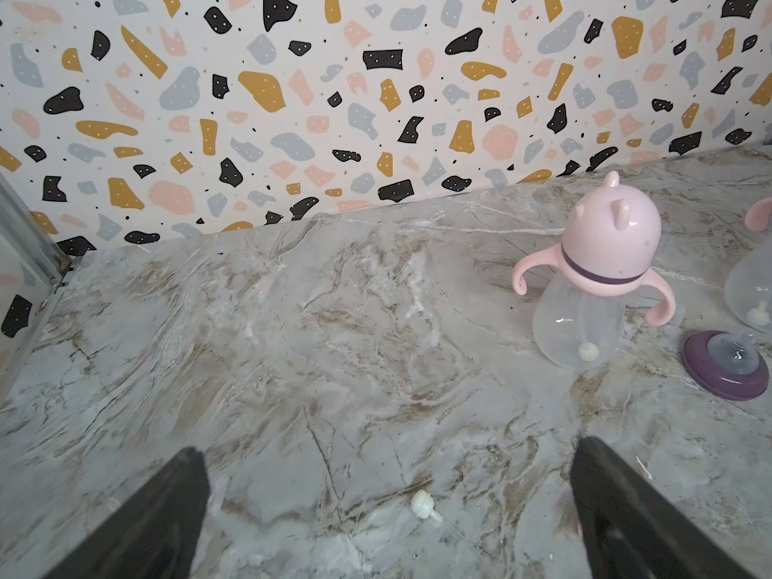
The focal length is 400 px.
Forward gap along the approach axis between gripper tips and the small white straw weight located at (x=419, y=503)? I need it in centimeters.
13.3
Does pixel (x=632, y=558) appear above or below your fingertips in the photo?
below
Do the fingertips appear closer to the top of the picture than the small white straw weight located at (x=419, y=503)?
yes
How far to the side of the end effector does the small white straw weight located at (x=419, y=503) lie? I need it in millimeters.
30 to the right
